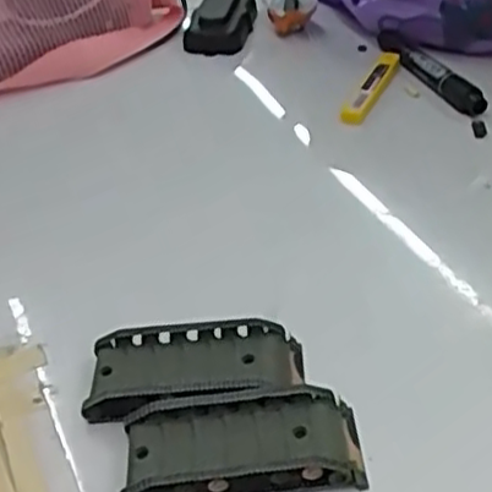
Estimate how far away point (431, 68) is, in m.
0.620
